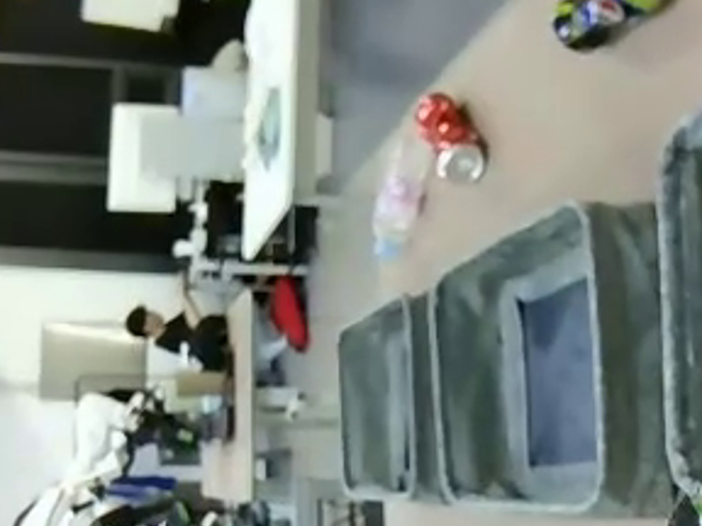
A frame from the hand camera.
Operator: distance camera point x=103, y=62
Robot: 5.89 meters.
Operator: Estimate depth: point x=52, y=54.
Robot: 5.80 meters.
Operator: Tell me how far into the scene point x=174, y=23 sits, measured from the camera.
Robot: 5.79 meters.
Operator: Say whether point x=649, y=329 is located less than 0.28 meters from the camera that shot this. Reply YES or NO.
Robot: NO.
